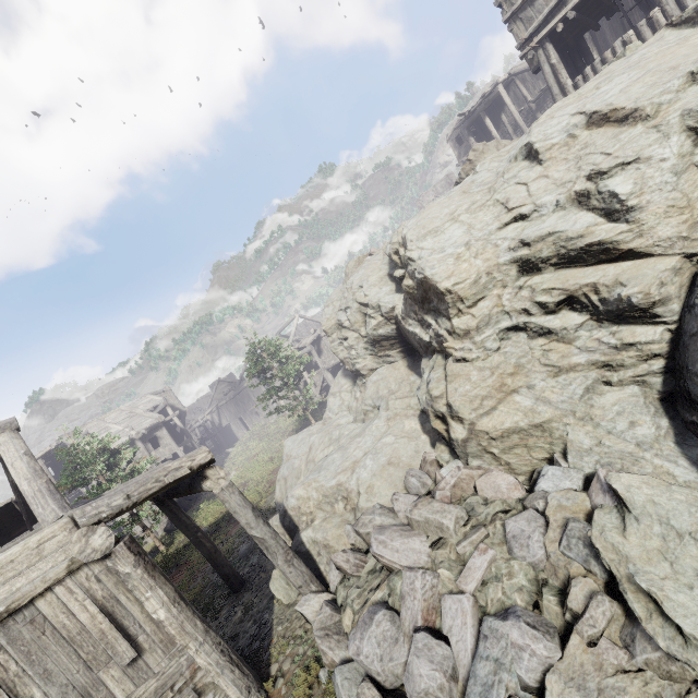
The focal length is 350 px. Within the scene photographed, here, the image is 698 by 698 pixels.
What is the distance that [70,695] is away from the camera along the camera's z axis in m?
5.06

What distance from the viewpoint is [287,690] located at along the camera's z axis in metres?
6.34

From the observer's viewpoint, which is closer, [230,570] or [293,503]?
[293,503]

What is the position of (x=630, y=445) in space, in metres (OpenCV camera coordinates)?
(4.31, 1.47, 5.33)

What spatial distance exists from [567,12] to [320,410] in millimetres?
26494

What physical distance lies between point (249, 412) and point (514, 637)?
42.1m

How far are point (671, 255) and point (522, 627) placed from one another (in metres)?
5.70

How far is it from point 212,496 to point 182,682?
2227cm

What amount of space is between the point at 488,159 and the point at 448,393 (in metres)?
5.75

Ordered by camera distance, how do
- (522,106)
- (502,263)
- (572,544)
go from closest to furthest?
(572,544) < (502,263) < (522,106)

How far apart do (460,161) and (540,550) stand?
123ft

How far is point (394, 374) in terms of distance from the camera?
495 inches

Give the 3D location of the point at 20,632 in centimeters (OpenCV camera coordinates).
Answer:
(-474, 408, 504)

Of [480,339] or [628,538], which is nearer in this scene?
[628,538]

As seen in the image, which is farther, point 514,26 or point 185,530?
point 514,26

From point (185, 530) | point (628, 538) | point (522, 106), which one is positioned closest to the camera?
point (628, 538)

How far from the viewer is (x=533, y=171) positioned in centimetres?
697

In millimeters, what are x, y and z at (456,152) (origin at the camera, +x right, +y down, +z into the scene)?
(10677, -19566, 34688)

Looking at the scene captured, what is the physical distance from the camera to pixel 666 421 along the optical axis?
5.29m

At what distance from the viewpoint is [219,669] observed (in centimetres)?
618

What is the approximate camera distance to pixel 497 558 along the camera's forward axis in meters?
5.13

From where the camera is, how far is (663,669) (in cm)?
342

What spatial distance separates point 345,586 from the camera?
726 cm
